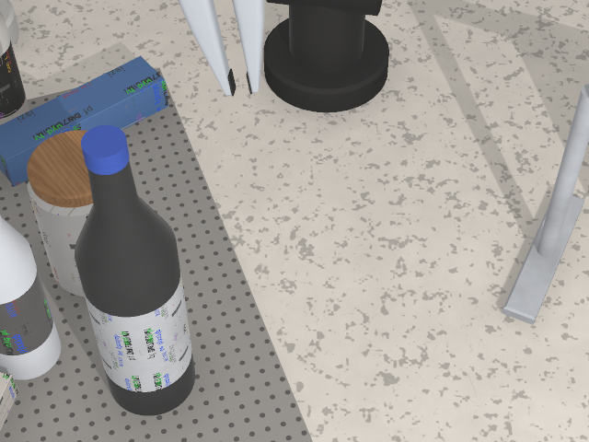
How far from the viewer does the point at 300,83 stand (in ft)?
3.712

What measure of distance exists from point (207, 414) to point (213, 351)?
64 millimetres

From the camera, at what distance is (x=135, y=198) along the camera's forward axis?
74.9cm

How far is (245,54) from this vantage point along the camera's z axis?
0.712 meters

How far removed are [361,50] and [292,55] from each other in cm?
7.5

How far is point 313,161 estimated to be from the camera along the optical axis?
43.60 inches

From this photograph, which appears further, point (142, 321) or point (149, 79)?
point (149, 79)

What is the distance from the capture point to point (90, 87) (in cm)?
111.8

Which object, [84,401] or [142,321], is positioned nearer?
[142,321]

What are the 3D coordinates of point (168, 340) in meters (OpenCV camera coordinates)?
(-0.099, 0.094, 0.845)

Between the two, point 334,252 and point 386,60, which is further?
point 386,60

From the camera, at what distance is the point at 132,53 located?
1.214 m

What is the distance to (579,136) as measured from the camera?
88.5 cm

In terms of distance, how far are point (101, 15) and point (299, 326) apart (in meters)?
0.497

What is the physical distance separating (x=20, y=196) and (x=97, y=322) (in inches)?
11.67

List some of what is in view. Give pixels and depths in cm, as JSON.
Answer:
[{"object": "box", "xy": [85, 111], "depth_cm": 109.5}]

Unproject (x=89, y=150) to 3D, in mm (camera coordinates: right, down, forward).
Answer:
(-135, -46, 703)

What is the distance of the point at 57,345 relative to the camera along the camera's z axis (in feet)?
3.108
